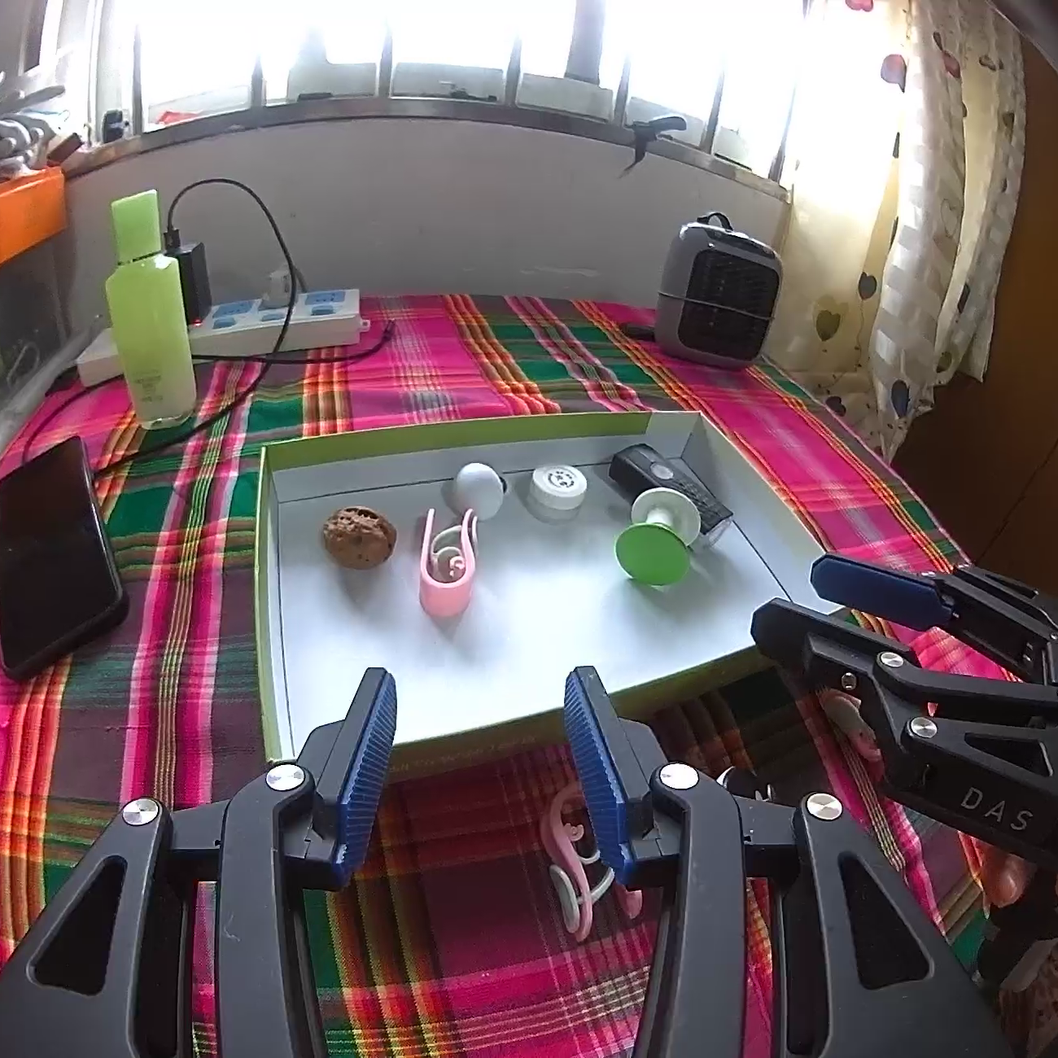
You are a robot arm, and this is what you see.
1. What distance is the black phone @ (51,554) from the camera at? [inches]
The black phone @ (51,554) sits about 7.1 inches away.
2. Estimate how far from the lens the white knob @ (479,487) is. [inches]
About 8.7 inches from the camera.
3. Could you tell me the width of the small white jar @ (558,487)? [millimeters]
Somewhere near 27 millimeters.
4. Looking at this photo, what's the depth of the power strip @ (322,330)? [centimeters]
35.0 centimeters.
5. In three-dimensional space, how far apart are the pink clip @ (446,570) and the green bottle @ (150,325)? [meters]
Just about 0.230 meters.
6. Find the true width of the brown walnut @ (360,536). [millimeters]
I'd say 30 millimeters.
